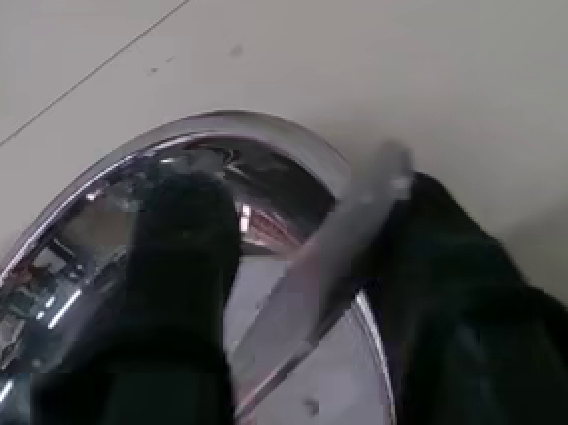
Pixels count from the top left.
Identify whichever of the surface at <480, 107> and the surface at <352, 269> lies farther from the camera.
The surface at <480, 107>, by depth.

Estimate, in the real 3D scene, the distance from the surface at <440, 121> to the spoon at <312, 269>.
Straight line: 0.069 metres.

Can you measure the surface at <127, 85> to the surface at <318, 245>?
~0.175 metres

